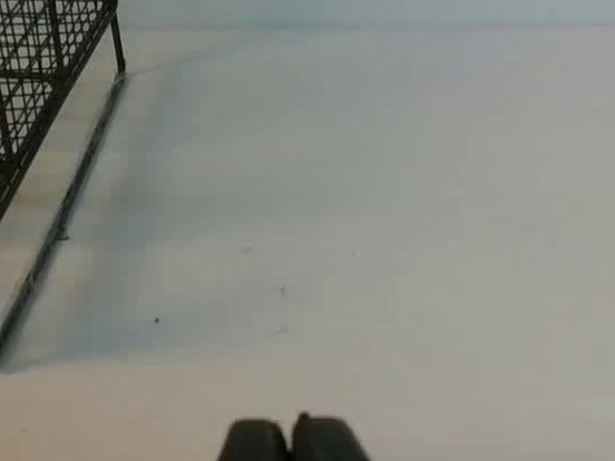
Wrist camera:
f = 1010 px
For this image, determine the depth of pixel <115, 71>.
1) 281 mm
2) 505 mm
2
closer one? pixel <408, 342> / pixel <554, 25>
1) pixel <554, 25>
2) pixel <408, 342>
2
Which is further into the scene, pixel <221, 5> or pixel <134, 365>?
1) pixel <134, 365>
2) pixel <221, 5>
2
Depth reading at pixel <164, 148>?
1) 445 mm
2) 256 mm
1
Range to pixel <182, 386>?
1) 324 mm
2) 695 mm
1
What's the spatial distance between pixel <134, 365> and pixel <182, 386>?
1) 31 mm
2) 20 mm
2
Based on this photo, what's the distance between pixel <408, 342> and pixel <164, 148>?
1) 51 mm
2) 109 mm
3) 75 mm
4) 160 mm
4
